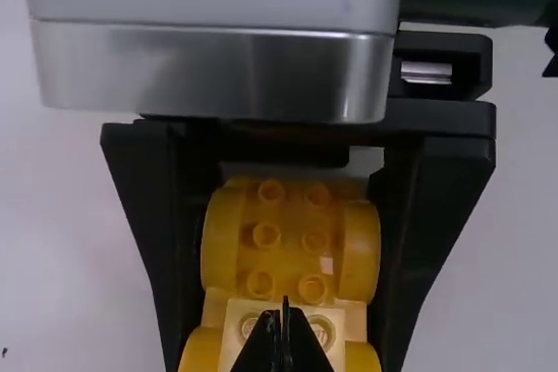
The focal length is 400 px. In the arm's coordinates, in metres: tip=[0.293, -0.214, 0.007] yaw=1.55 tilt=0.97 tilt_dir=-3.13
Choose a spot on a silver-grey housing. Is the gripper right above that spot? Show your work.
Silver-grey housing: at (218, 71)
Spot straight below the gripper: (284, 357)
Gap right in the image ≈ -0.005 m
Gap up in the image ≈ 0.021 m
Image right, in the arm's axes = (cos(yaw), sin(yaw)) = (cos(1.55), sin(1.55)) = (0.021, 1.000)
Image up, in the arm's axes = (-sin(yaw), cos(yaw)) = (-1.000, 0.021)
Move = gap right × image right + gap up × image up = -0.005 × (0.021, 1.000) + 0.021 × (-1.000, 0.021) = (-0.021, -0.005) m
Target = tip + move = (0.293, -0.214) + (-0.021, -0.005) = (0.272, -0.219) m
Distance to move = √((-0.021)² + (-0.005)²) = 0.022 m
Lined up (within 0.02 m)? 0.022 ≥ 0.02, so no
